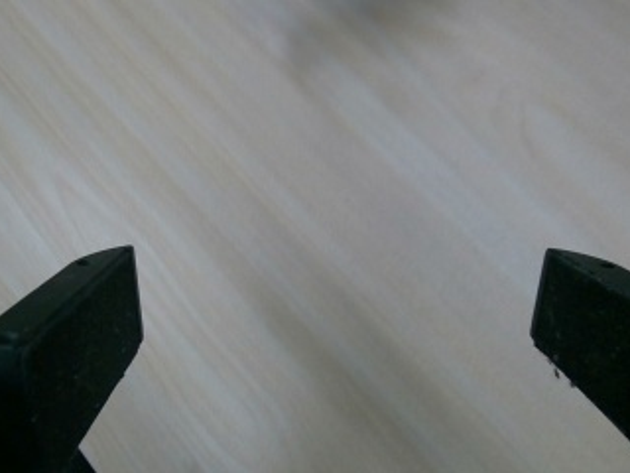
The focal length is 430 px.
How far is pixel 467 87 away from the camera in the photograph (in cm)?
21.3

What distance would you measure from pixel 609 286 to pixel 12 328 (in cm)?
9.7

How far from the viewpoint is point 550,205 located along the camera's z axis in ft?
0.658

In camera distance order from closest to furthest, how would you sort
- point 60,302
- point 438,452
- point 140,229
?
1. point 60,302
2. point 438,452
3. point 140,229

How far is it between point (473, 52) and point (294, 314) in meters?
0.157

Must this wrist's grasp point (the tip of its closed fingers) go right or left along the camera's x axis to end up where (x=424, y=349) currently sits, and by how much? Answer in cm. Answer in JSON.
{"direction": "right", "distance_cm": 4.3}

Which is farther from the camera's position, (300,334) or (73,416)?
(300,334)

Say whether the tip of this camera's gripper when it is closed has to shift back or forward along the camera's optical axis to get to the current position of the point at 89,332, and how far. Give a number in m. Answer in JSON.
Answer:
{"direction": "back", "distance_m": 0.040}

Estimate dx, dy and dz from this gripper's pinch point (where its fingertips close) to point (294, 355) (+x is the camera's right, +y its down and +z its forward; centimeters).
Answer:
(-1.4, 4.5, 7.4)

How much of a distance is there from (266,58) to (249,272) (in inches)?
4.33

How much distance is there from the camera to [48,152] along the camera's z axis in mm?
208

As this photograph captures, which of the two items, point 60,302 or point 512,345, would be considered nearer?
point 60,302

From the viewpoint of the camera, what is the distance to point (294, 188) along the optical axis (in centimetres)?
20.2

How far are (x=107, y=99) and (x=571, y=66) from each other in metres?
0.234

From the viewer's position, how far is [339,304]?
0.191 meters

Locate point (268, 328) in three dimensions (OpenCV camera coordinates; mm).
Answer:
(-21, 40, 188)

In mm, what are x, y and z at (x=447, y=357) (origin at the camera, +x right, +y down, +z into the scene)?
(57, 52, 186)

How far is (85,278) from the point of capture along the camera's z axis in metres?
0.075

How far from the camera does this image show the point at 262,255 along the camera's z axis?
0.640 feet

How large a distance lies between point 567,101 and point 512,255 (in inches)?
3.26

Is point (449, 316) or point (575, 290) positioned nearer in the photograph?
point (575, 290)

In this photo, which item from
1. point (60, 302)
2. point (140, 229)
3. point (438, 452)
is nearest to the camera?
point (60, 302)

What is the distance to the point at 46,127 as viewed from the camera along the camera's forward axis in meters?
0.211

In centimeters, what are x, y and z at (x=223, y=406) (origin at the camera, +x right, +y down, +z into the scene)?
(-3.9, 7.3, 18.2)

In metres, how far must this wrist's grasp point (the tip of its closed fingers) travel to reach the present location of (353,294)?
0.082

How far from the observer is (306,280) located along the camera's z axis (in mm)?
193

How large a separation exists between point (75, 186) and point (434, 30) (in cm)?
19.6
